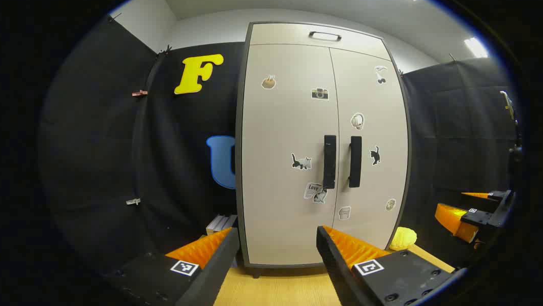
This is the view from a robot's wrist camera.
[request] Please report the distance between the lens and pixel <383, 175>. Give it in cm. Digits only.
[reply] 40.3
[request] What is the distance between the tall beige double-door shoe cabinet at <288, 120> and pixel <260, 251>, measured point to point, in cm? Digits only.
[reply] 46.1
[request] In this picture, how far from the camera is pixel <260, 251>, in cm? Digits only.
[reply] 43.5
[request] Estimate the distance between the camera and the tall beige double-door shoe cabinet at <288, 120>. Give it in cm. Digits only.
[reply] 41.6
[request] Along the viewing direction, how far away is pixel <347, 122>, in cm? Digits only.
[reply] 40.8
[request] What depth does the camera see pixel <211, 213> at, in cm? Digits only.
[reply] 85.8
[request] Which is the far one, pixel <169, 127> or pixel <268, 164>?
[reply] pixel <169, 127>
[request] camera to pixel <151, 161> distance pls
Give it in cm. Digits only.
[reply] 78.6
